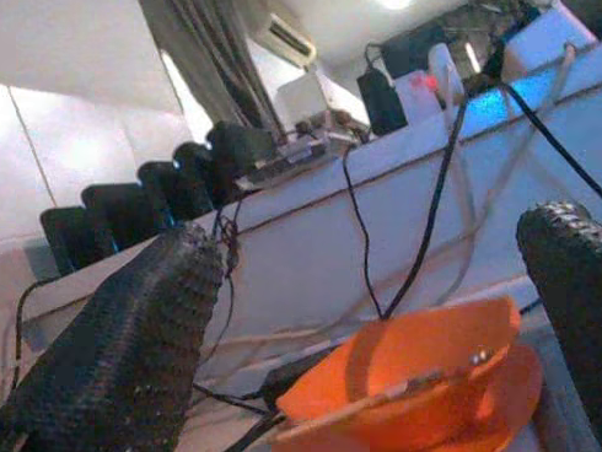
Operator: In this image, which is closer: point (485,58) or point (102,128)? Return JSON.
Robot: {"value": "point (485,58)"}
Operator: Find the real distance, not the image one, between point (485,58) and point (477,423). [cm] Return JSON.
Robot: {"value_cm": 35.6}
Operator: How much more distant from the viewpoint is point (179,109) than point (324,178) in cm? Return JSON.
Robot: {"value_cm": 79.3}
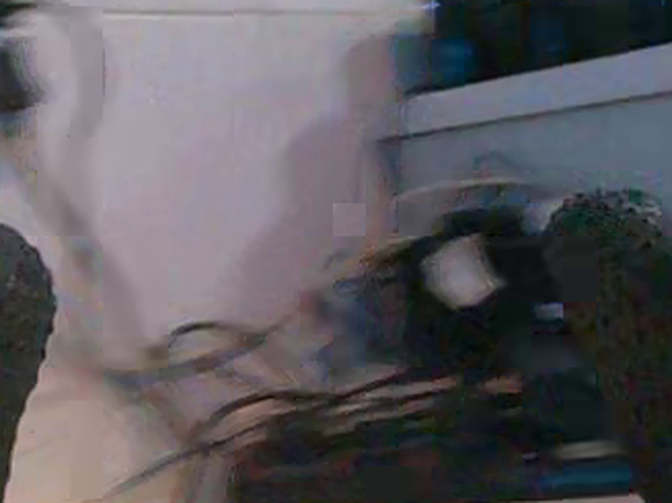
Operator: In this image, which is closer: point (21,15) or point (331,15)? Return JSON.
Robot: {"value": "point (21,15)"}
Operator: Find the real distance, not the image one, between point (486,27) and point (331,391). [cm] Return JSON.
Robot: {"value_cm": 35.6}
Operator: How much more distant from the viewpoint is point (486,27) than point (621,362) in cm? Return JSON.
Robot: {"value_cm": 66.6}
